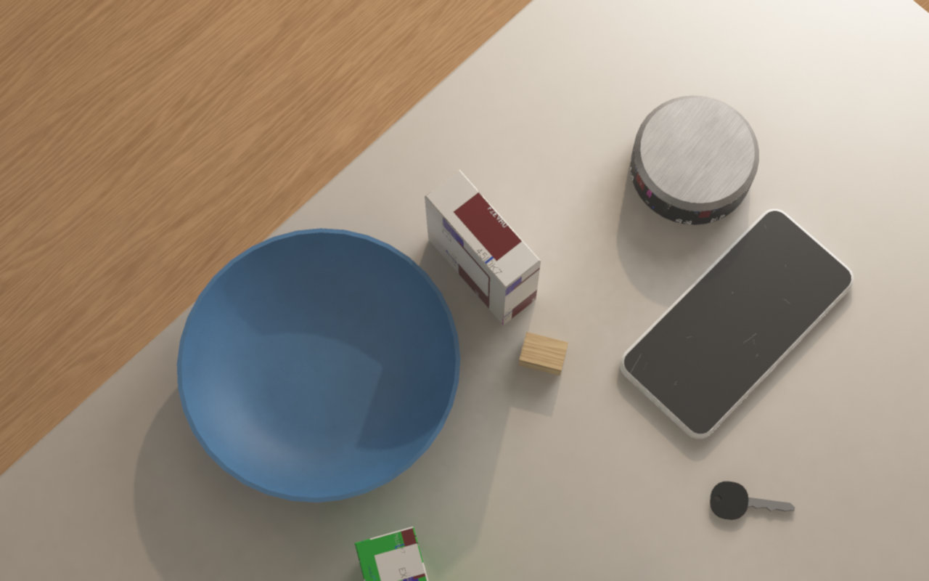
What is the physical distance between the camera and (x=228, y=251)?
1741 mm

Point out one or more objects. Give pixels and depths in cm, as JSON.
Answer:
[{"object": "bowl", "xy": [318, 365], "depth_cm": 99.5}, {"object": "can", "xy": [694, 160], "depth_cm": 100.6}]

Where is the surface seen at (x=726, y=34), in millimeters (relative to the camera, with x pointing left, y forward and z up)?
(-188, 1074, 184)

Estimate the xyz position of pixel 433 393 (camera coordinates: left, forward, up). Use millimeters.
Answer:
(20, 971, -67)

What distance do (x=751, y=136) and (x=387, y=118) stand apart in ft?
2.750

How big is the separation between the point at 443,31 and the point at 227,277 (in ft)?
2.975

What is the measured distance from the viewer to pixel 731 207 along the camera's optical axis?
101.2cm

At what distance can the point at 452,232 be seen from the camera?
95.1cm

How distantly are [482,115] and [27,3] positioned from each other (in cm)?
99.0

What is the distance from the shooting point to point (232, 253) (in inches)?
68.51

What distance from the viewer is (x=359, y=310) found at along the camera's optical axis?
39.64 inches

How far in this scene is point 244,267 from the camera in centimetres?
99.0

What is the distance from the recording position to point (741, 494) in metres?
0.967

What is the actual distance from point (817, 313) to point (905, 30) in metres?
0.230

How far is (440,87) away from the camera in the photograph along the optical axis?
3.485 ft
